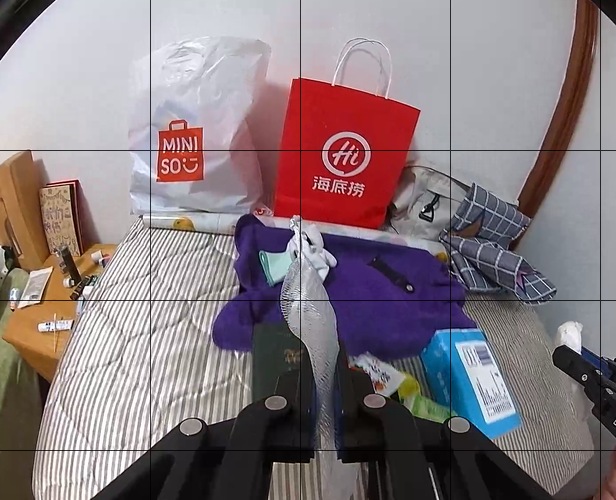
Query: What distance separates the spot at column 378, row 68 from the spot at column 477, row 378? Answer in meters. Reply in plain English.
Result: The spot at column 378, row 68 and the spot at column 477, row 378 sit about 0.571 m from each other.
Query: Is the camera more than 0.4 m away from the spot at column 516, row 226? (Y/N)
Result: Y
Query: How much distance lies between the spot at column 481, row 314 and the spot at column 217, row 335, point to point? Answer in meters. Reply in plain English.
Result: Going straight from the spot at column 481, row 314 to the spot at column 217, row 335 covers 0.461 m.
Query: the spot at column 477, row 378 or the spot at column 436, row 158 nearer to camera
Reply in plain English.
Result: In the depth comparison of the spot at column 477, row 378 and the spot at column 436, row 158, the closer one is the spot at column 477, row 378.
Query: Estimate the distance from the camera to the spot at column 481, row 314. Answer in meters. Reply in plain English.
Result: The depth of the spot at column 481, row 314 is 0.434 m.
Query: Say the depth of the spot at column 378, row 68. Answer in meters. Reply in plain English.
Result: The camera's distance to the spot at column 378, row 68 comes out to 0.457 m.
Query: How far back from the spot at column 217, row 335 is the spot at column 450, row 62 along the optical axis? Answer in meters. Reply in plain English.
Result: Subtracting the depth of the spot at column 217, row 335 from that of the spot at column 450, row 62 gives 0.139 m.
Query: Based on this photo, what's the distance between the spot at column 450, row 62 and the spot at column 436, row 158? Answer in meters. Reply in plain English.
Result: From the spot at column 450, row 62 to the spot at column 436, row 158 it is 0.247 m.
